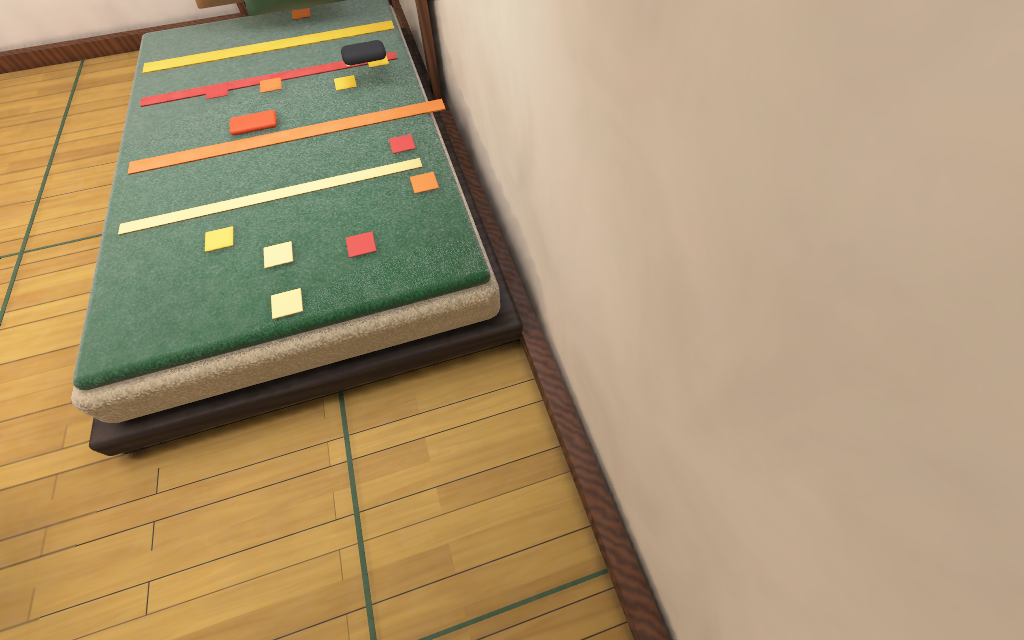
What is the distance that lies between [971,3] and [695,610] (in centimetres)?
106.5

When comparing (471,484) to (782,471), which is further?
(471,484)

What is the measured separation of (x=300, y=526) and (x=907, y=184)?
1.597 m

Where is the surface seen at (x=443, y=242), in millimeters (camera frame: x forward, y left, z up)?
(1531, 226, 256)

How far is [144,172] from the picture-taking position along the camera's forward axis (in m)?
1.741

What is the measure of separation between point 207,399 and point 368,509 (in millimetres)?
630

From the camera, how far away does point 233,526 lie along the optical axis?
1.414m

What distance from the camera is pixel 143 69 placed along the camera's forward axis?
6.905 feet

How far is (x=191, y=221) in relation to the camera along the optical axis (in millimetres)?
1602

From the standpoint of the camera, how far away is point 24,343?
5.815ft

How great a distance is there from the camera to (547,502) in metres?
1.435

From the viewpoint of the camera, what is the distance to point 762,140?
1.483 ft

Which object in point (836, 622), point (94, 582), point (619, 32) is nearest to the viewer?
point (836, 622)

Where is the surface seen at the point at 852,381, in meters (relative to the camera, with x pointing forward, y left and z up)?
(0.427, -0.314, -0.057)

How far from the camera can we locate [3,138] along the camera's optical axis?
8.018 ft

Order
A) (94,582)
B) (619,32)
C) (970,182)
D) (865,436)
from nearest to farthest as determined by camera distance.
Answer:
(970,182), (865,436), (619,32), (94,582)

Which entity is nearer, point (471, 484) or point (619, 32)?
point (619, 32)

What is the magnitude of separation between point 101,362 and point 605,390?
140.9cm

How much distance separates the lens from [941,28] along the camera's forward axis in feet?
0.948

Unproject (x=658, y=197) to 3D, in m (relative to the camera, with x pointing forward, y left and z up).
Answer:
(0.666, -0.211, 0.176)

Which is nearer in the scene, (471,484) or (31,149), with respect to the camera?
(471,484)

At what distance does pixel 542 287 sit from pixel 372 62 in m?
1.418

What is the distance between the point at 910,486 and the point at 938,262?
7.92 inches
